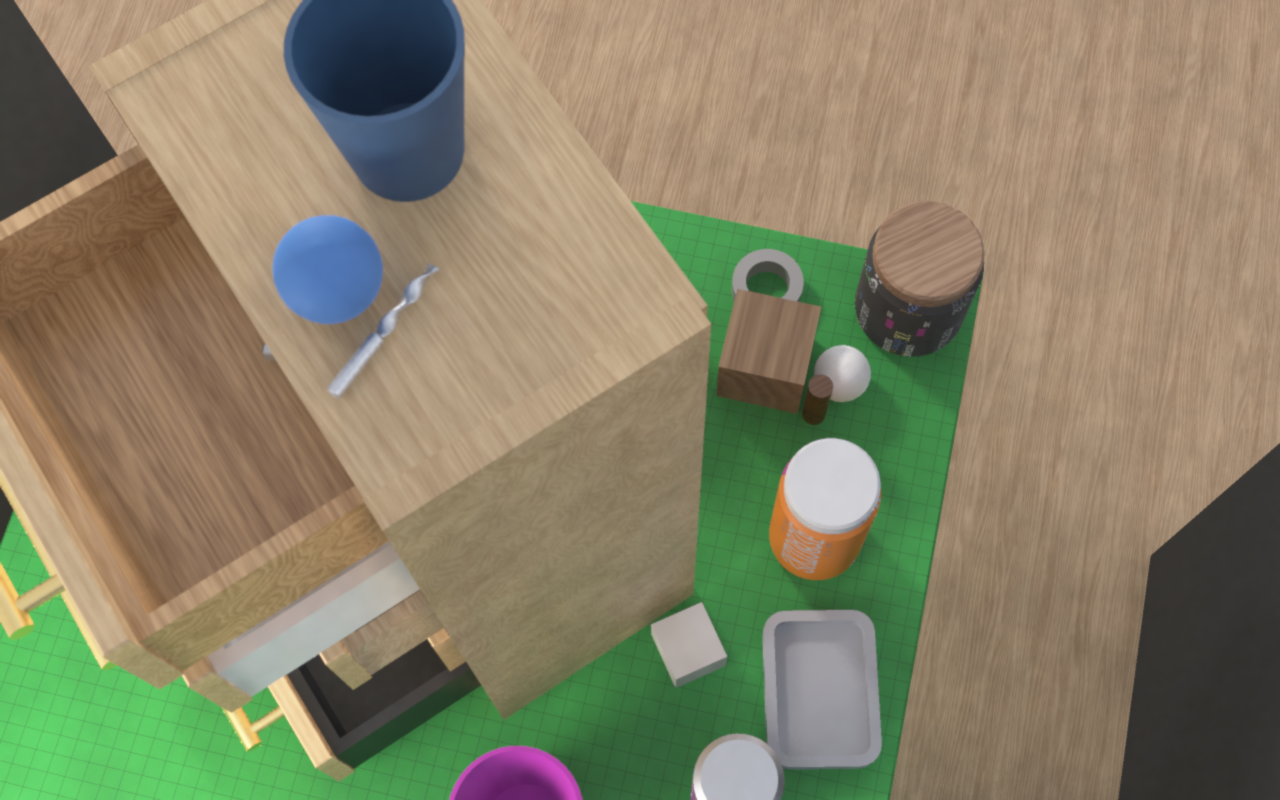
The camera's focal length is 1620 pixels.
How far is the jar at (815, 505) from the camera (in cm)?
99.2
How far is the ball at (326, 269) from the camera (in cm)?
60.9
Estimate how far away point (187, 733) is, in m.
1.084
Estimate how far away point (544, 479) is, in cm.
69.1
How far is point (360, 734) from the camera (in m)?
1.004
